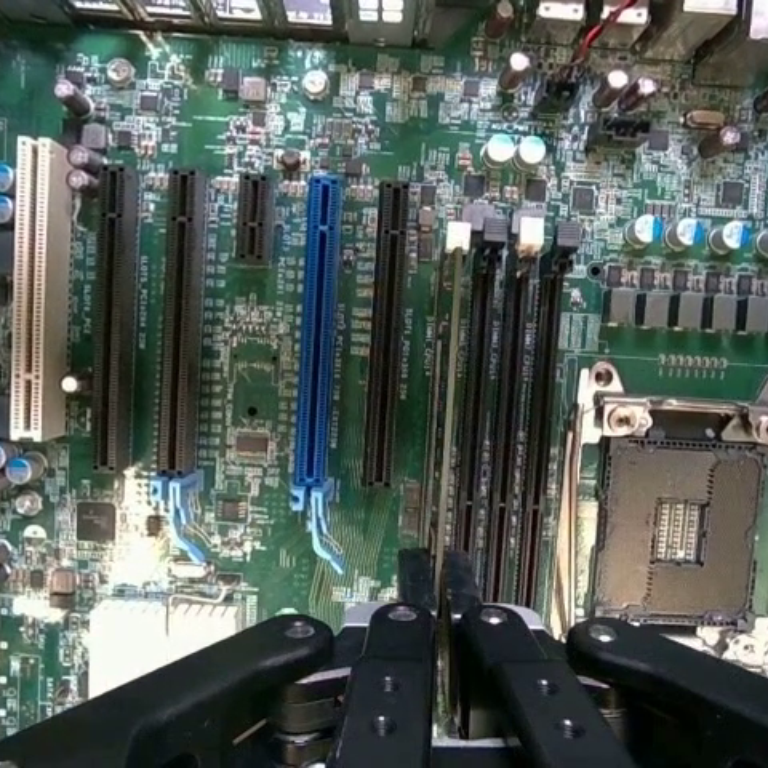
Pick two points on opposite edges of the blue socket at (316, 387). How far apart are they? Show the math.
Real size ≈ 10.7 cm
Edge pixels: (316, 552), (318, 176)
Size in pixels = √((318 - 316)² + (552 - 176)²) = 376 px
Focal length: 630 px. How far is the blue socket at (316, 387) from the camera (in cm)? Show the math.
Distance = focal length · real size / size in pixels = 630 · 10.7 / 376 = 17.9 cm
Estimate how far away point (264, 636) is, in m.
0.100
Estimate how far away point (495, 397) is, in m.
0.192
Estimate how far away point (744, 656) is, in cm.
19.7
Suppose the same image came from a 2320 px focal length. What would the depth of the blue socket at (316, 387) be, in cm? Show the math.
Distance = focal length · real size / size in pixels = 2320 · 10.7 / 376 = 66.0 cm
